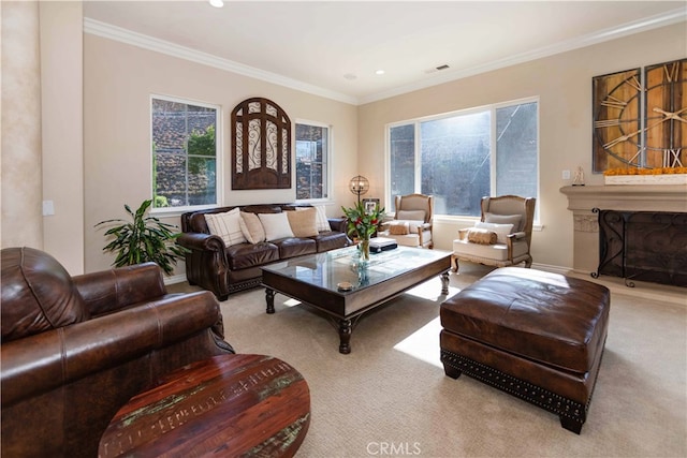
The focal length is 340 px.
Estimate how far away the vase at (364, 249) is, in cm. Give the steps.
Opposite edges: (365, 237), (366, 263)
Real span: about 25.8 cm
Span in pixels = sqrt((366 - 365)^2 + (263 - 237)^2) = 26 px
Depth = focal length * real span / span in pixels = 340 * 25.8 / 26 = 337.4 cm
